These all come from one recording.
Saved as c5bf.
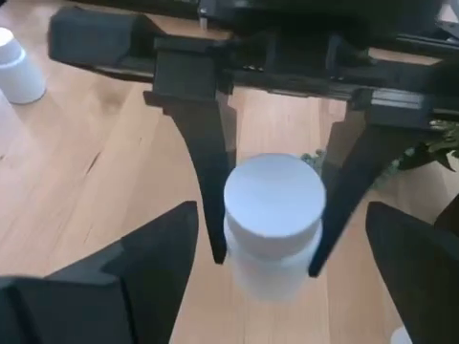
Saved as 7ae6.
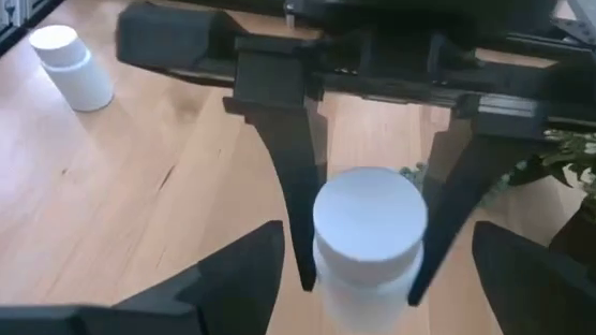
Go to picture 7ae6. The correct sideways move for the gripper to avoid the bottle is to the right.
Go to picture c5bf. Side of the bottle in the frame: left.
